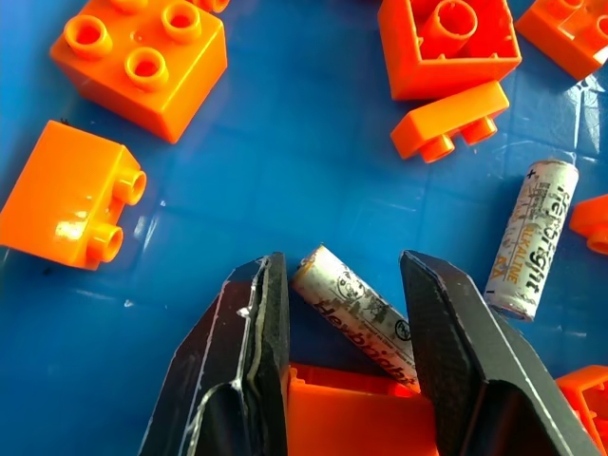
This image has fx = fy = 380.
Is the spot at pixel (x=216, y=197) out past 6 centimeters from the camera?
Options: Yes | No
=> Yes
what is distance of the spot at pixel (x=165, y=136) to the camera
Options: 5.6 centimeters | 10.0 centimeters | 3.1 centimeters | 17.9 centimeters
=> 10.0 centimeters
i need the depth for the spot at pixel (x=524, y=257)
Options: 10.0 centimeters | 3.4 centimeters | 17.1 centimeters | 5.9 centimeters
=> 10.0 centimeters
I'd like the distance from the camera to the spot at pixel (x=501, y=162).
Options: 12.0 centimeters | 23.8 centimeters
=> 12.0 centimeters
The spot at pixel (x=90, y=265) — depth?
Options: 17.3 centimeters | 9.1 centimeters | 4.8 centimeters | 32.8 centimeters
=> 9.1 centimeters
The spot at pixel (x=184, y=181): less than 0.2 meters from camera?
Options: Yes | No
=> Yes
